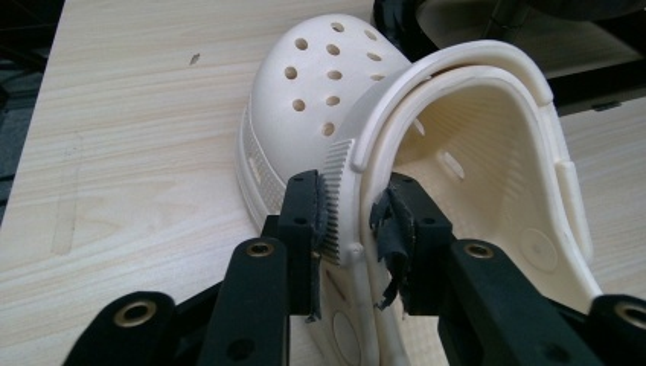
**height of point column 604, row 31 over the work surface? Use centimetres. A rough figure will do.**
0

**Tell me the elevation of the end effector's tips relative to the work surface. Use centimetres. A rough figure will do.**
7

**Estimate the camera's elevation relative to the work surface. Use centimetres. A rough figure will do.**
16

